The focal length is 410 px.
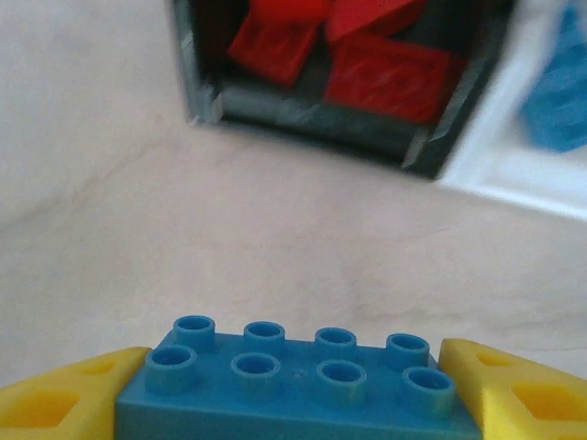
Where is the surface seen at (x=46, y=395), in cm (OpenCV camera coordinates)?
(-4.2, 3.0, 7.0)

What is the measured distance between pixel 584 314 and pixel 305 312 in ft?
0.463

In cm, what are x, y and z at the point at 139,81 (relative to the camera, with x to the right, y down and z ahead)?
(-8.6, -7.8, 22.8)

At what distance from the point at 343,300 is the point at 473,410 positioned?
145 millimetres

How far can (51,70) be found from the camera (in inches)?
9.14

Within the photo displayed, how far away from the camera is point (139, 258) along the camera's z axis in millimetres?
231

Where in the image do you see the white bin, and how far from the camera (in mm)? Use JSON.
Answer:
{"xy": [543, 173], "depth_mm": 169}

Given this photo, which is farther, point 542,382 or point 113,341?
point 113,341

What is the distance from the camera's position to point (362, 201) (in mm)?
219

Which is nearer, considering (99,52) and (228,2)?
(228,2)

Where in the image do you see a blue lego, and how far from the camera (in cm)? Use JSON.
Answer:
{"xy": [301, 393], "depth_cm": 7.7}

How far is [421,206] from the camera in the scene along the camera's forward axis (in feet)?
0.709

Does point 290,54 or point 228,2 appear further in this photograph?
point 290,54

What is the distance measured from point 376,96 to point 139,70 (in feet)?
0.435

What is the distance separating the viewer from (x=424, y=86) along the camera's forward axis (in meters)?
0.190

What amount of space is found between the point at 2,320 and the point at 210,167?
155 mm

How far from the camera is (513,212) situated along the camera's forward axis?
0.212 meters

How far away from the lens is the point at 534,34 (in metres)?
0.134

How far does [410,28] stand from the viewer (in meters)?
0.204
